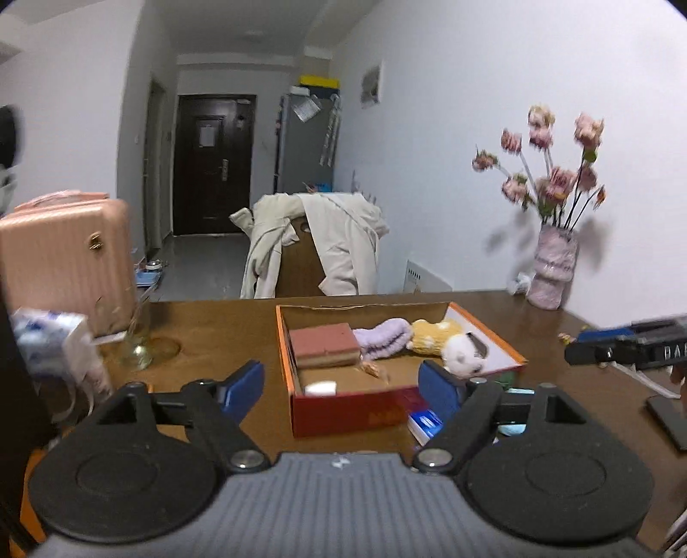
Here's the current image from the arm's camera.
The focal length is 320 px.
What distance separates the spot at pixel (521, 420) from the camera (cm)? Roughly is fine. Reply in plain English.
From the lens, the spot at pixel (521, 420) is about 8 cm away.
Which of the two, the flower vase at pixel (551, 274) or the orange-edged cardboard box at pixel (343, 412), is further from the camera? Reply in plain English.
As for the flower vase at pixel (551, 274) and the orange-edged cardboard box at pixel (343, 412), the farther away is the flower vase.
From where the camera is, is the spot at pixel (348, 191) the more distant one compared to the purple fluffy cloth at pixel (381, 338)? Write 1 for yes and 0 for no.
1
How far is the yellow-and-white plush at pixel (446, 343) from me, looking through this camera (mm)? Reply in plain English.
From where the picture was taken, the yellow-and-white plush at pixel (446, 343) is about 498 mm away.
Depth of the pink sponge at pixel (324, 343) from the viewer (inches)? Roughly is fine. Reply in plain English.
The distance from the camera to the pink sponge at pixel (324, 343) is 19 in.
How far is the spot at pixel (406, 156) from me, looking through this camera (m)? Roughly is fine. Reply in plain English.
The camera is separated from the spot at pixel (406, 156) by 1.72 m.
